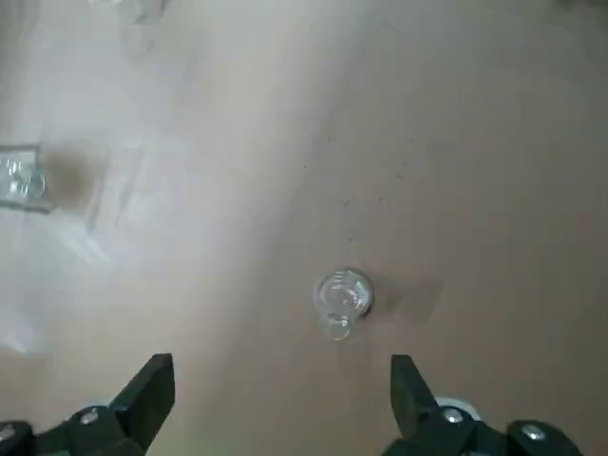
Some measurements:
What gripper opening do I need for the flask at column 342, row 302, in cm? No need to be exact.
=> 10
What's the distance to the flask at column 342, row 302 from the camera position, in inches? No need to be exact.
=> 23
